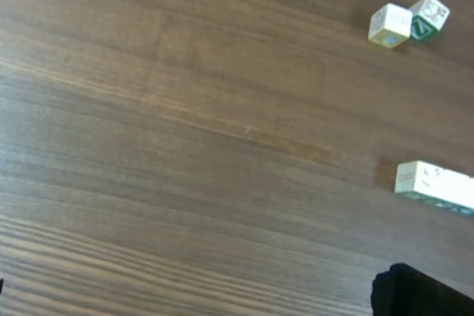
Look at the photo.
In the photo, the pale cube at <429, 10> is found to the right of the gripper.
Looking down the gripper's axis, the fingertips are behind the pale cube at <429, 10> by 37.0 centimeters.
